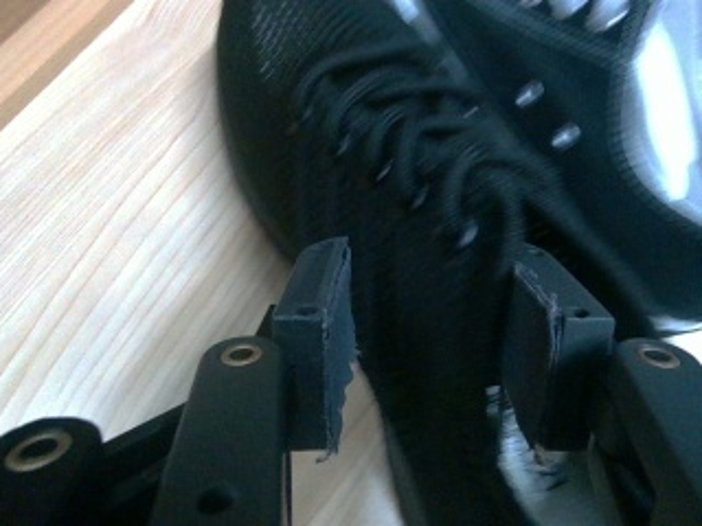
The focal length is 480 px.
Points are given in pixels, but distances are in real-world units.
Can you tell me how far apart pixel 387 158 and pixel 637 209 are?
0.337ft

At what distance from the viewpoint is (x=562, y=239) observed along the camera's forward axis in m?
0.114

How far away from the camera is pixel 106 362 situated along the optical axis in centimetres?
18.8

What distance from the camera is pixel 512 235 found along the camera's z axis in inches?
3.65

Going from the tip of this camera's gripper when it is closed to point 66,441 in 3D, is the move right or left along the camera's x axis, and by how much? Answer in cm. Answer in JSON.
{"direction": "left", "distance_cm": 5.1}

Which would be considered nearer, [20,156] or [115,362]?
[115,362]

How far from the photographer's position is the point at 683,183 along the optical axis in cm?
16.4

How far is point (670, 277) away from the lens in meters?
0.161

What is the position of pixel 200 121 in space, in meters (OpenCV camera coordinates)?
(-0.068, -0.065, 0.221)

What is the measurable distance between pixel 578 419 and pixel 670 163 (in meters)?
0.131

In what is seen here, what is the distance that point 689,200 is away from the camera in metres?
0.161

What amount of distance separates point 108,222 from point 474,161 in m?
0.164

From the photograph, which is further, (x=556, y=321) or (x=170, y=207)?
(x=170, y=207)

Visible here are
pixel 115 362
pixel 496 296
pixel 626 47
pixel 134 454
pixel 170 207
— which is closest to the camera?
pixel 134 454

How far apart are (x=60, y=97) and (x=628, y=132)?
237 millimetres

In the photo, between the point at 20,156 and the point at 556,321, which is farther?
the point at 20,156

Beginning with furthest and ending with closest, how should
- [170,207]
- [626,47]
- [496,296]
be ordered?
[170,207] > [626,47] > [496,296]

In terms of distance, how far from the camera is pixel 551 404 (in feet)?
0.250

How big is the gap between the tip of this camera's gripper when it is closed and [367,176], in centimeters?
3.3

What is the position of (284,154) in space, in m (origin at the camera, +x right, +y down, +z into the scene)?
(-0.022, -0.036, 0.160)

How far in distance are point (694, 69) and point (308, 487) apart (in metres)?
0.210

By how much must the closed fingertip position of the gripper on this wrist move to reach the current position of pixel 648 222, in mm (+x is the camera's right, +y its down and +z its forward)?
(89, -22, 48)

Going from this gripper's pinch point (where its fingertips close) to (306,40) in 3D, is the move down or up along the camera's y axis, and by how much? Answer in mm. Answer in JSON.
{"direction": "up", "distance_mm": 83}

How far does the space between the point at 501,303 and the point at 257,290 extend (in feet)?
0.414

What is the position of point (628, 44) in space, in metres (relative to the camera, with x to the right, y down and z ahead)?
(0.091, -0.072, 0.151)

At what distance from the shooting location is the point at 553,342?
0.242 ft

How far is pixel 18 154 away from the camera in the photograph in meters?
0.212
